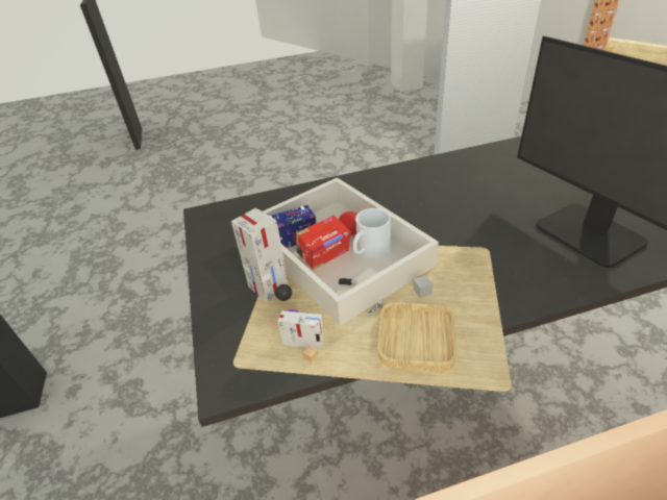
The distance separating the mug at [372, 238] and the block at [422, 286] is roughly 178 mm.
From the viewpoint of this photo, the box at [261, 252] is 987 mm away.
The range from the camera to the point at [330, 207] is 1350 mm.
